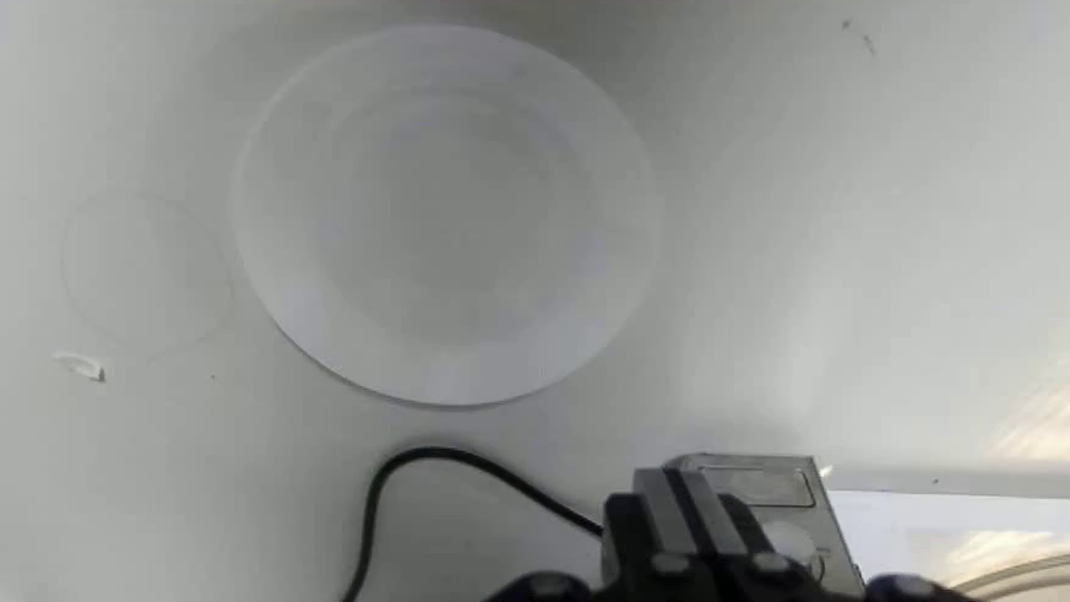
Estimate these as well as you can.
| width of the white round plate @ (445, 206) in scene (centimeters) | 19.0 |
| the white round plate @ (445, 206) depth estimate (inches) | 15.0 |
